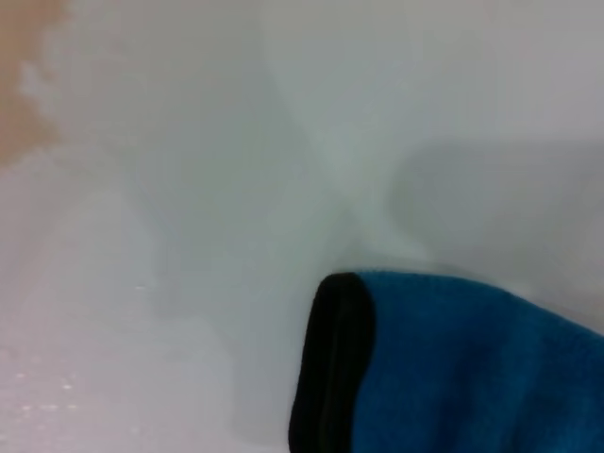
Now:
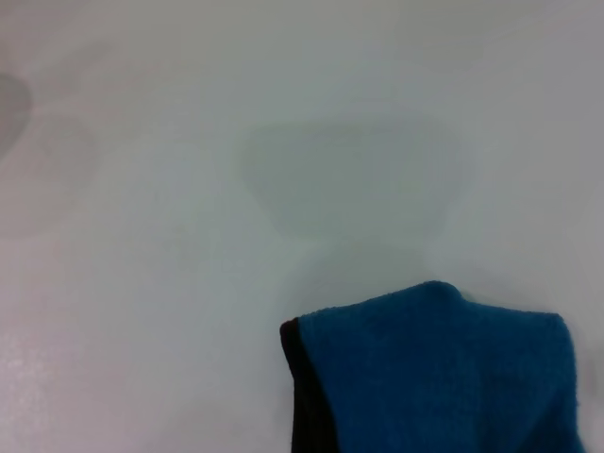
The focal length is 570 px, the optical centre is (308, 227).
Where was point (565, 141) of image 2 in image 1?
out of view
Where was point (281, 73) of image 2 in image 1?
out of view
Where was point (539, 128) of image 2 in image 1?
out of view
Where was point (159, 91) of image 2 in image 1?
out of view
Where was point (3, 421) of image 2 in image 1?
out of view
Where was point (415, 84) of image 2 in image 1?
out of view
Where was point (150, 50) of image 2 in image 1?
out of view
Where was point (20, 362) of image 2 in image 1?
out of view
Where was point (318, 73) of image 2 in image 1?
out of view
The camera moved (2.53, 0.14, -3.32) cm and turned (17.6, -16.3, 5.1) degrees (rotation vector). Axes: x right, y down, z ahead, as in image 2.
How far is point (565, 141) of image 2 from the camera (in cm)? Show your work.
Match in image 1: out of view, so can't triangulate
Depth: about 25.3 cm
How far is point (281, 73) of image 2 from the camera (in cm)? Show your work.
Match in image 1: out of view, so can't triangulate
Depth: about 29.5 cm
